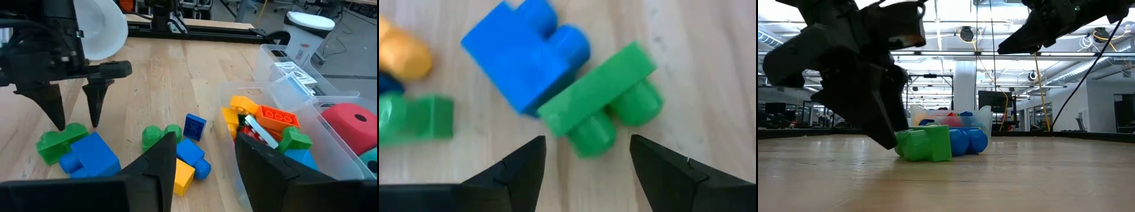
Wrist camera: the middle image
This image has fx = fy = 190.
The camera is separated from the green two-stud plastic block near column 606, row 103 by 4 inches.
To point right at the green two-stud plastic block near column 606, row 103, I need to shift 0 inches to the right and 1 inch up.
